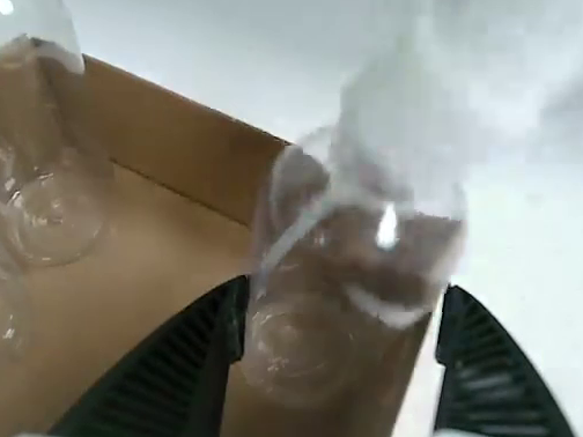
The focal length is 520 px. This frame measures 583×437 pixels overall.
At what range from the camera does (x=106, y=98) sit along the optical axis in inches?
7.29

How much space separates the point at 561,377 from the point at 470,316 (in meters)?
0.097

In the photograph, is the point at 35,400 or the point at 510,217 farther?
the point at 510,217

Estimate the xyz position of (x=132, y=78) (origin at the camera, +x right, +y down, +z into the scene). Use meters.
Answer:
(-0.053, -0.047, 0.173)

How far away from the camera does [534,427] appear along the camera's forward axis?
83 mm

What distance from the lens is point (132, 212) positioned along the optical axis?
202 millimetres

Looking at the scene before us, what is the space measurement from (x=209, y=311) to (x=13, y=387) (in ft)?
0.285

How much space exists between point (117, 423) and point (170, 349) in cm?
2.2

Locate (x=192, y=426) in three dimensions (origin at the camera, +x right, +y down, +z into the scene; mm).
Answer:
(-16, 35, 88)

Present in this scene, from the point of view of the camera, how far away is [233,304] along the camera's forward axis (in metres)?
0.122

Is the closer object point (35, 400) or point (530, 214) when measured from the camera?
point (35, 400)

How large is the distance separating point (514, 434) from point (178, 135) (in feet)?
0.457

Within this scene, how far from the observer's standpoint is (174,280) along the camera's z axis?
0.189 meters

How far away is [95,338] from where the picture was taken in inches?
6.86

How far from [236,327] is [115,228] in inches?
3.71

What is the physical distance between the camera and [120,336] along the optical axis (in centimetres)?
17.5

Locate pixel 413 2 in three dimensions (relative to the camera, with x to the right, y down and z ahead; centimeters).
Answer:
(6.7, -11.8, 28.9)

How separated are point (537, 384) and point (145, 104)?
0.471ft

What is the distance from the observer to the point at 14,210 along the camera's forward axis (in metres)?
0.197

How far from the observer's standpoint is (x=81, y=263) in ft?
0.617
